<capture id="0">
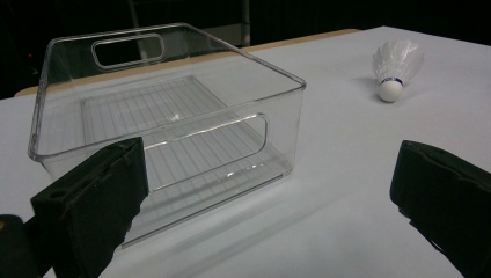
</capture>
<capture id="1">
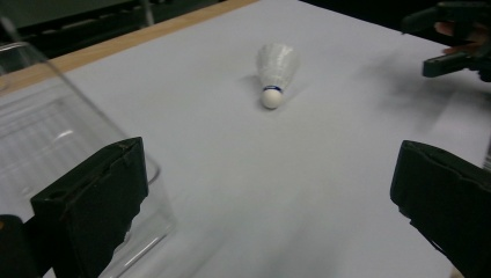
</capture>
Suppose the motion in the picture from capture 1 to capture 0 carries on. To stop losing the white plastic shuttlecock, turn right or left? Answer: Right.
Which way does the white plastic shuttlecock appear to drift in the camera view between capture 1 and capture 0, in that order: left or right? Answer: Right.
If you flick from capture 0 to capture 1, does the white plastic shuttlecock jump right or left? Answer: Left.
